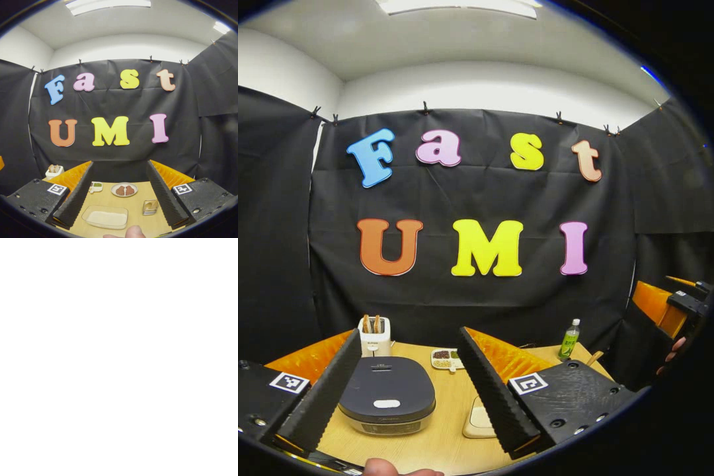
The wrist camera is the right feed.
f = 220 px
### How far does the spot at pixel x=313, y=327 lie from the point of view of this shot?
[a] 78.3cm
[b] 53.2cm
[a] 78.3cm

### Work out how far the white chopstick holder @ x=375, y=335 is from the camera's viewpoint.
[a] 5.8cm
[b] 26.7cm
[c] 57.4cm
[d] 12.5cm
[c] 57.4cm

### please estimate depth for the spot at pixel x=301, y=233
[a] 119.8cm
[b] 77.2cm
[b] 77.2cm

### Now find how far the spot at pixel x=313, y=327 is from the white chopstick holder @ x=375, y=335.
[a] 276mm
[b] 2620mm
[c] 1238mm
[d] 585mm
[d] 585mm

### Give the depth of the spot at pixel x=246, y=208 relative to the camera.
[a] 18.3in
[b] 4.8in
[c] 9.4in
[a] 18.3in

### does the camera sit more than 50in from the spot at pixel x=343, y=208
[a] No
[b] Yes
[a] No

